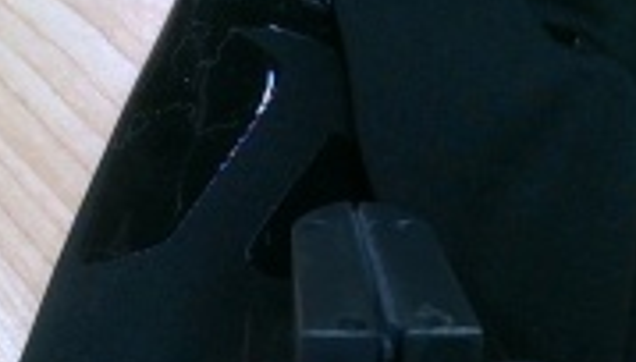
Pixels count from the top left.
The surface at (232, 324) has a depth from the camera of 4in.
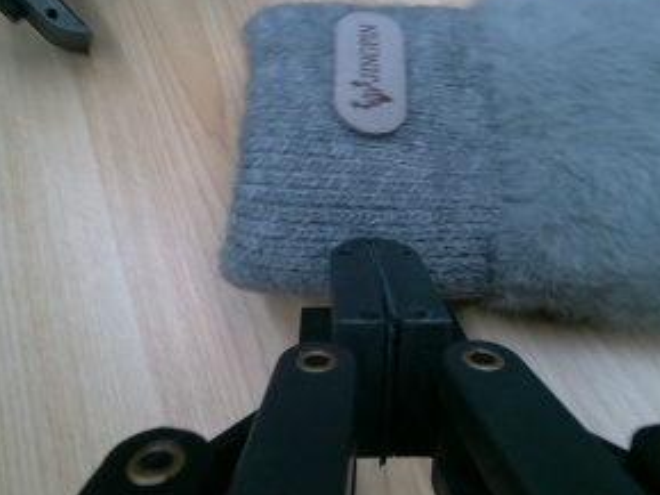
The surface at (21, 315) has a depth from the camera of 5in.
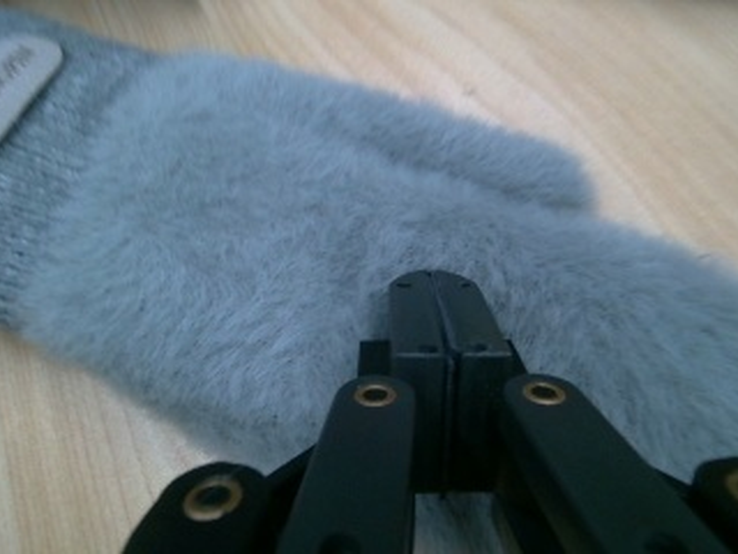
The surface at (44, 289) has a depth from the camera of 4in.
